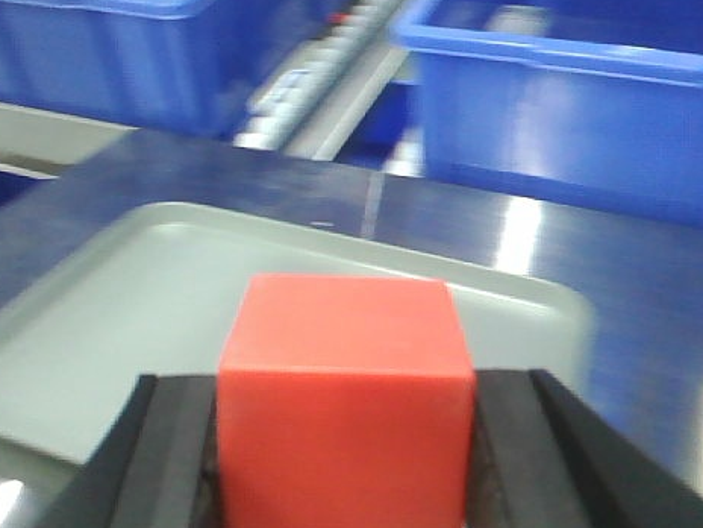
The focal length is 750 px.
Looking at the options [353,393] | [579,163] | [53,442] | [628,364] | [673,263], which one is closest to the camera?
[353,393]

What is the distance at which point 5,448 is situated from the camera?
42.0 cm

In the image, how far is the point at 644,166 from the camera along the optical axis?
59.5 centimetres

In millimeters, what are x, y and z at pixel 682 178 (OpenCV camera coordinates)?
(257, -67, 590)

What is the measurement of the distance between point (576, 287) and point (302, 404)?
0.454 meters

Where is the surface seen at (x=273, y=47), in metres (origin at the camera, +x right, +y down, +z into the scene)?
(-0.091, -0.253, 0.868)

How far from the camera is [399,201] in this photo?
62.1 centimetres

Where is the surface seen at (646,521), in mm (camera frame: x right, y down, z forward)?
(30, 26, 78)

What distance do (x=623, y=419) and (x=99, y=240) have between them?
0.366 meters

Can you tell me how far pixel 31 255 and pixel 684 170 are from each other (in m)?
0.503

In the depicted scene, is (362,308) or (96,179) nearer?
(362,308)

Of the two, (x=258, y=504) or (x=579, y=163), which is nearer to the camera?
(x=258, y=504)

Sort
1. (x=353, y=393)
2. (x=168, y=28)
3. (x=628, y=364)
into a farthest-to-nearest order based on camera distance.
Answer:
1. (x=168, y=28)
2. (x=628, y=364)
3. (x=353, y=393)

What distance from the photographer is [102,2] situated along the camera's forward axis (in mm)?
665

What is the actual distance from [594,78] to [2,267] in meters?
0.461

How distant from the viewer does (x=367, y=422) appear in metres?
0.104

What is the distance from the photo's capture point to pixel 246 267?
1.758ft

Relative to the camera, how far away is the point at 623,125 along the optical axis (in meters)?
0.578

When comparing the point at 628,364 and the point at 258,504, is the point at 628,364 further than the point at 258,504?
Yes

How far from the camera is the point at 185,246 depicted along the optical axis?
1.825 ft

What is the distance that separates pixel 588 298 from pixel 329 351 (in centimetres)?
44.3

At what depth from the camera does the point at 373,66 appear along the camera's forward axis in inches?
32.39

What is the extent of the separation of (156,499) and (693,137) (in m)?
0.563
